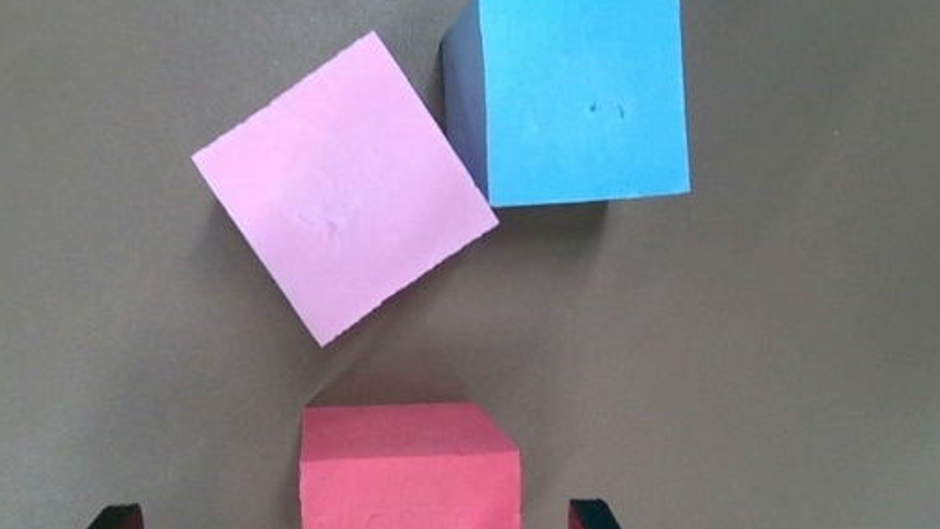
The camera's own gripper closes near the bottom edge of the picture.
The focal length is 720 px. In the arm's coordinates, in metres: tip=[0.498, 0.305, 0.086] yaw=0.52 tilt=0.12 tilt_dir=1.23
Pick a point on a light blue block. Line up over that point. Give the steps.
Light blue block: at (563, 71)
Where the gripper would land: (352, 461)
Gap right in the picture: about 0.059 m
Gap up in the picture: about 0.108 m
Picture right, in the arm's axes = (cos(yaw), sin(yaw)) = (cos(0.52), sin(0.52)) = (0.868, 0.497)
Picture up, in the arm's axes = (-sin(yaw), cos(yaw)) = (-0.497, 0.868)
Move = gap right * picture right + gap up * picture up = 0.059 * (0.868, 0.497) + 0.108 * (-0.497, 0.868) = (-0.002, 0.123) m
Goal = tip + move = (0.498, 0.305) + (-0.002, 0.123) = (0.496, 0.428) m
Length of the move = sqrt((-0.002)^2 + 0.123^2) = 0.123 m
Already lined up (within 0.02 m)? 0.123 >= 0.02, so no
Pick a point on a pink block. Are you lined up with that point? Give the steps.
Pink block: at (410, 488)
Where the gripper would land: (352, 461)
Gap right in the picture: about 0.016 m
Gap up in the picture: about -0.008 m
Picture right, in the arm's axes = (cos(yaw), sin(yaw)) = (cos(0.52), sin(0.52)) = (0.868, 0.497)
Picture up, in the arm's axes = (-sin(yaw), cos(yaw)) = (-0.497, 0.868)
Move = gap right * picture right + gap up * picture up = 0.016 * (0.868, 0.497) + (-0.008) * (-0.497, 0.868) = (0.018, 0.001) m
Goal = tip + move = (0.498, 0.305) + (0.018, 0.001) = (0.516, 0.306) m
Length of the move = sqrt(0.018^2 + 0.001^2) = 0.018 m
Lined up (within 0.02 m)? 0.018 < 0.02, so yes
